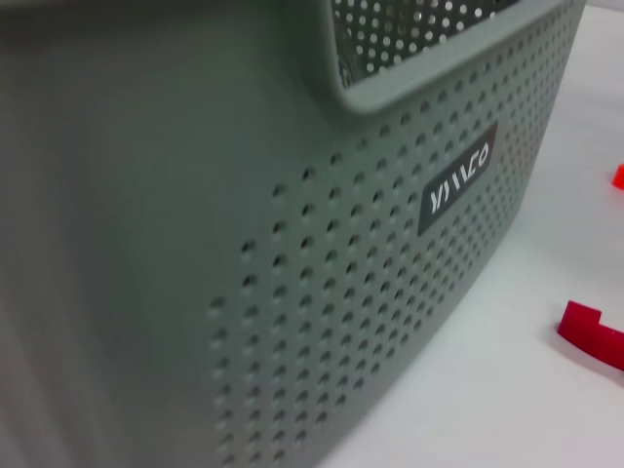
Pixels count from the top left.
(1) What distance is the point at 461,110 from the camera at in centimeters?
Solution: 19.4
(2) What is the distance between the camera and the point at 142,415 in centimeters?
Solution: 13.1
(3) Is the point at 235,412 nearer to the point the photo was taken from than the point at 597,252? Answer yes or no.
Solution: yes
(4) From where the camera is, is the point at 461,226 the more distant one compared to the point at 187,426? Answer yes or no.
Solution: yes
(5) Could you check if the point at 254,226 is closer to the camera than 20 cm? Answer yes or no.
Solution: yes
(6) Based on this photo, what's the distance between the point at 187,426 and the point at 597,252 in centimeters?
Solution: 29.7
